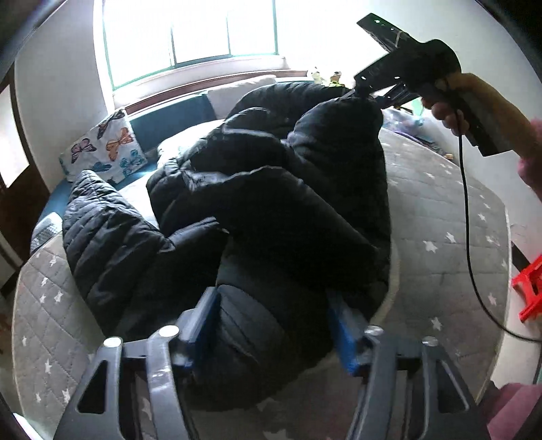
1. Check which of the grey star-patterned quilt at (440, 210) and the round cream mat at (395, 281) is farther from the camera. Tell me briefly.
the grey star-patterned quilt
2. Where along the depth axis is the spot at pixel (407, 211), counting from the camera (millimetres)? A rough figure will do. Tell me briefly.
I'd say 280 mm.
3. Is the spot at pixel (114, 161) nearer to the point the photo was taken from than the spot at pixel (290, 410)? Return a boolean.
false
4. Judging by depth only, is the spot at pixel (452, 228) nearer to the viewer than the spot at pixel (274, 67)? Return a boolean.
true
5. Looking at this photo, what's the depth of the spot at pixel (366, 159) (millimetres)? A rough figure will do. Tell me briefly.
Its depth is about 177 mm.
6. Can you tell how far the spot at pixel (371, 109) is from the camera (millimetres)? A rough figure will do. Tell me briefly.
It's roughly 168 mm from the lens.
7. How far off is the spot at pixel (366, 159) from the round cream mat at (395, 281) (millimetres)? A rough figure will do. Tell me briefly.
My estimate is 135 mm.
